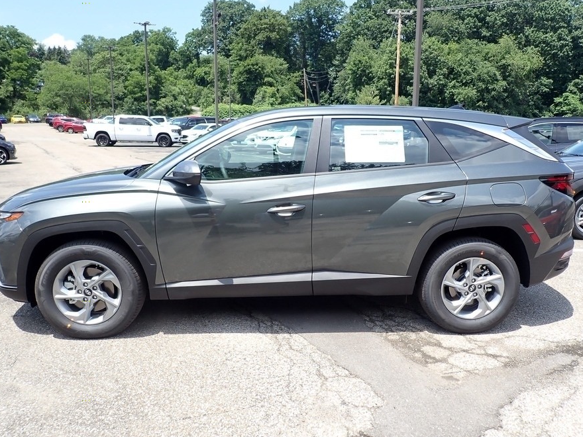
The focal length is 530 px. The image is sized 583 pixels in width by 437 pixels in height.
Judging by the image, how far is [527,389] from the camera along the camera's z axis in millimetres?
3376

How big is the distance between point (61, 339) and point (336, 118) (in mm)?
2790

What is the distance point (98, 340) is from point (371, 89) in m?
58.3

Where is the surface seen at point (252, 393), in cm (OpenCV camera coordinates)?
(-24, 111, 333)

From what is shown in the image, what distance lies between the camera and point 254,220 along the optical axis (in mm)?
3969

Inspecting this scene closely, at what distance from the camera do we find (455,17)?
77800 millimetres

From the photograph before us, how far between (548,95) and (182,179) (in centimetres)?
7237

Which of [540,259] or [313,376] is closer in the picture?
[313,376]

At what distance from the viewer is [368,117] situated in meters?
4.25

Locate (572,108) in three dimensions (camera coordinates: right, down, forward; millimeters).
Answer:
(32386, -12724, 61359)

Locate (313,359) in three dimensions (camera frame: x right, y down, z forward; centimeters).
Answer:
(16, 101, 380)

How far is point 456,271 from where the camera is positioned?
4214mm

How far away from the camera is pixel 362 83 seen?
68729 mm

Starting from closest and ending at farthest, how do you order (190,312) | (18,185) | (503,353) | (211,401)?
(211,401), (503,353), (190,312), (18,185)

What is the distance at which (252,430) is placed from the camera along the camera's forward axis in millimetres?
2934

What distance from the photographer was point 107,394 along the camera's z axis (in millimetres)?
3307

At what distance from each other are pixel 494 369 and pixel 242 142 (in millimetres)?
2472

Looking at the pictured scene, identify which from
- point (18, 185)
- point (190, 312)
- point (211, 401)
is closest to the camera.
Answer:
point (211, 401)

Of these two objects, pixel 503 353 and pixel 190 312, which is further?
pixel 190 312

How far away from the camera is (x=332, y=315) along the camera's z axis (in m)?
4.62

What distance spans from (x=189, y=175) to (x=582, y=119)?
11362 millimetres

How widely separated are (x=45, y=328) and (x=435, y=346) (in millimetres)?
3160
